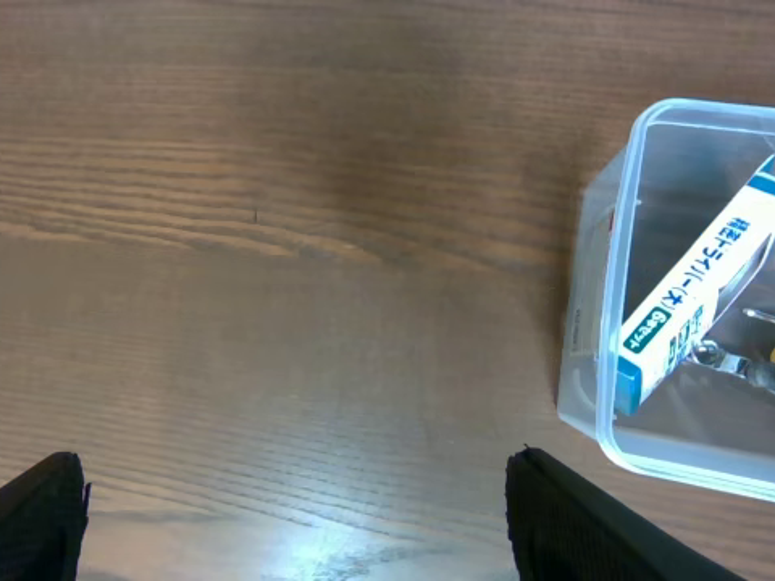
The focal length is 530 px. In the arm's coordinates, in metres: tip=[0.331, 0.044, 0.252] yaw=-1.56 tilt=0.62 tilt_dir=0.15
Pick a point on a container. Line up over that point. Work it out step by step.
Container: pixel (716, 436)
Spot straight below the gripper: (350, 401)
Gap right in the image ≈ 0.230 m
Gap up in the image ≈ -0.019 m
Image right, in the arm's axes = (cos(yaw), sin(yaw)) = (cos(-1.56), sin(-1.56)) = (0.011, -1.000)
Image up, in the arm's axes = (-sin(yaw), cos(yaw)) = (1.000, 0.011)
Move = gap right × image right + gap up × image up = 0.230 × (0.011, -1.000) + (-0.019) × (1.000, 0.011) = (-0.016, -0.230) m
Target = tip + move = (0.331, 0.044) + (-0.016, -0.230) = (0.315, -0.186) m
Distance to move = √((-0.016)² + (-0.230)²) = 0.231 m
Already lined up (within 0.02 m)? 0.231 ≥ 0.02, so no
